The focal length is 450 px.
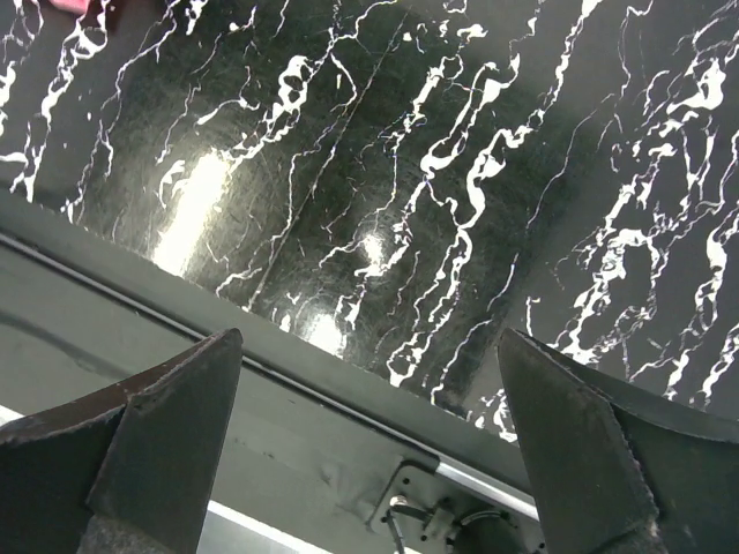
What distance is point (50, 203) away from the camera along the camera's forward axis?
0.36 m

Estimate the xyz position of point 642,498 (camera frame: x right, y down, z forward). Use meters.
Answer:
(0.043, 0.034, 0.071)

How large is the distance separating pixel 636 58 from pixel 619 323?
0.22m

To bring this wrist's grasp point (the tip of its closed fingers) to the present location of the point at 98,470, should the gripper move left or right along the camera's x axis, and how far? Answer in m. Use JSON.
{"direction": "left", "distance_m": 0.043}

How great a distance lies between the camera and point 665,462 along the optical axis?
6.6 cm

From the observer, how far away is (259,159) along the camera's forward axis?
0.36 metres

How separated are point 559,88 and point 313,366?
30.9 centimetres

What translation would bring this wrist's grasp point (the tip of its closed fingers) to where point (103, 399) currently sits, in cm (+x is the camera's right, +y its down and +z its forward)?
(-5.2, 0.4, -6.1)

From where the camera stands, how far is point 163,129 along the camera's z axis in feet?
1.17

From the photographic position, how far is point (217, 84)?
1.161 feet

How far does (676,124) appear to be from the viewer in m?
0.38

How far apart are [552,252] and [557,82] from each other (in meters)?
0.14

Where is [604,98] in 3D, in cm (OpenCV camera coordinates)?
(19.2, -15.3, 37.3)

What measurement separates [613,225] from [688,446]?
1.212ft

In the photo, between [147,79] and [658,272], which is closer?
[147,79]

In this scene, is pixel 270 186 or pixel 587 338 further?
pixel 587 338

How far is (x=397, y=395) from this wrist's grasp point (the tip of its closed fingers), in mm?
256

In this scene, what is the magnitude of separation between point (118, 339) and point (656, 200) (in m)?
0.47

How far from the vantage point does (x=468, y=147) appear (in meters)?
0.37

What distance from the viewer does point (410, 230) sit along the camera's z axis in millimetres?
375

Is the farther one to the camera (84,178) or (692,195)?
(692,195)

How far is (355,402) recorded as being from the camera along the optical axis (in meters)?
0.39

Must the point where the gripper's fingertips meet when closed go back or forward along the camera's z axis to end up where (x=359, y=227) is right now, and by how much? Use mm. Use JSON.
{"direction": "forward", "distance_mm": 224}

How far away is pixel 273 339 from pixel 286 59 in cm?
22.7

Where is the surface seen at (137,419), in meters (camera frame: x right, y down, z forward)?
(-0.045, 0.026, 0.085)
